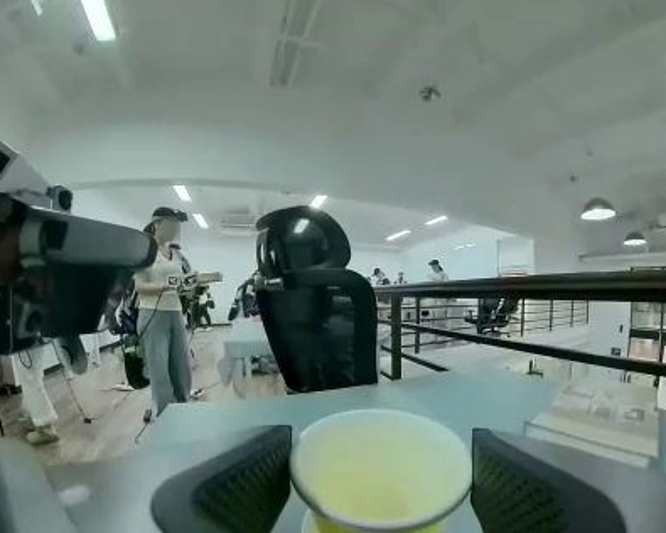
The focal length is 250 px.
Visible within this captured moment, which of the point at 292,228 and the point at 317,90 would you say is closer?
the point at 292,228

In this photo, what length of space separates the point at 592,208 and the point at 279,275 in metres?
4.17

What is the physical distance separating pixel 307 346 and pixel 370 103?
3.45 m

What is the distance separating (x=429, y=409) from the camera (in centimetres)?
38.6

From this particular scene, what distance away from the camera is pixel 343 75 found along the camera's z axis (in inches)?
111.39

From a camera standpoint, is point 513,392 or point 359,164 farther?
point 359,164

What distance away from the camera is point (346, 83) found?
2.96m

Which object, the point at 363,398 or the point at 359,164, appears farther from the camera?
the point at 359,164

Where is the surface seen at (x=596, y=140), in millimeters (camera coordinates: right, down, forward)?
(3924, -2228, 2614)

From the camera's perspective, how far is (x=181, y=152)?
2647 mm

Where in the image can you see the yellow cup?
[381,493]

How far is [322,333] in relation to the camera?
62.5cm

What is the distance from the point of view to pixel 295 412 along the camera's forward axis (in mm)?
414

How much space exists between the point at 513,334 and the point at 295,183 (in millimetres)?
4633

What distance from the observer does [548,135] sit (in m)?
3.00

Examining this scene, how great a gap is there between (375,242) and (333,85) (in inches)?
156.37

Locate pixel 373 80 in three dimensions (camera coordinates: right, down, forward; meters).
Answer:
(0.407, -2.324, 2.881)

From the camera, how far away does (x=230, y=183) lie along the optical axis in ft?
9.31
